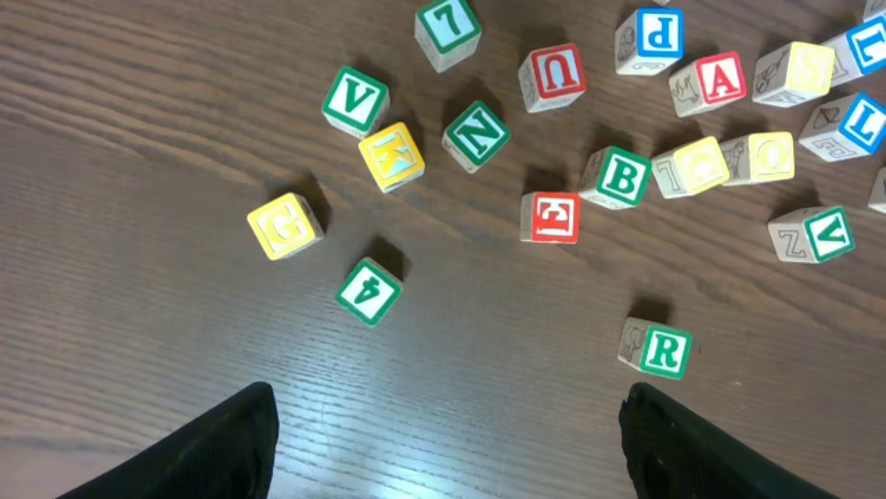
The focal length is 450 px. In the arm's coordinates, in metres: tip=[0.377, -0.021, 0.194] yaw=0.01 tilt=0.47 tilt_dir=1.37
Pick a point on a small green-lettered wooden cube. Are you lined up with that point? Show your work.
Small green-lettered wooden cube: at (370, 291)
Where the gripper would land: (412, 301)
Error right in the picture ≈ -0.026 m
Error up in the picture ≈ 0.009 m
Picture right, in the arm's axes = (cos(yaw), sin(yaw)) = (cos(0.01), sin(0.01)) = (1.000, 0.010)
Picture up, in the arm's axes = (-sin(yaw), cos(yaw)) = (-0.010, 1.000)
Move = error right · picture right + error up · picture up = -0.026 · (1.000, 0.010) + 0.009 · (-0.010, 1.000) = (-0.026, 0.009) m
Target = tip + move = (0.377, -0.021) + (-0.026, 0.009) = (0.351, -0.012) m
Distance to move = √((-0.026)² + 0.009²) = 0.028 m
Lined up (within 0.02 m)? 0.028 ≥ 0.02, so no
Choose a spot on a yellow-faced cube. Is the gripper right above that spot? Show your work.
Yellow-faced cube: at (389, 150)
Where the gripper would land: (412, 301)
Error right in the picture ≈ -0.015 m
Error up in the picture ≈ 0.092 m
Picture right, in the arm's axes = (cos(yaw), sin(yaw)) = (cos(0.01), sin(0.01)) = (1.000, 0.010)
Picture up, in the arm's axes = (-sin(yaw), cos(yaw)) = (-0.010, 1.000)
Move = error right · picture right + error up · picture up = -0.015 · (1.000, 0.010) + 0.092 · (-0.010, 1.000) = (-0.016, 0.092) m
Target = tip + move = (0.377, -0.021) + (-0.016, 0.092) = (0.361, 0.071) m
Distance to move = √((-0.016)² + 0.092²) = 0.093 m
Lined up (within 0.02 m)? 0.093 ≥ 0.02, so no
